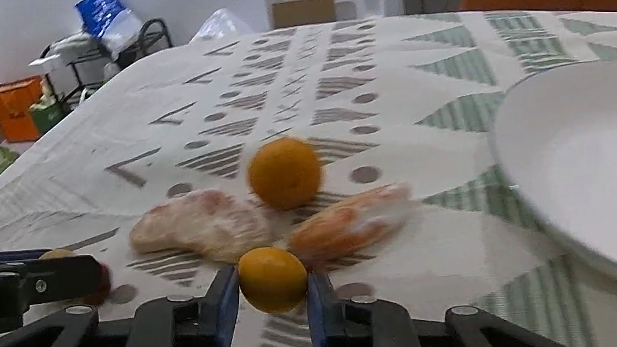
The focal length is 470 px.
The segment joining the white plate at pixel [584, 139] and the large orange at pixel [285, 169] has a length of 19.4 centimeters.
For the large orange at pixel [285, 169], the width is 4.2 centimeters.
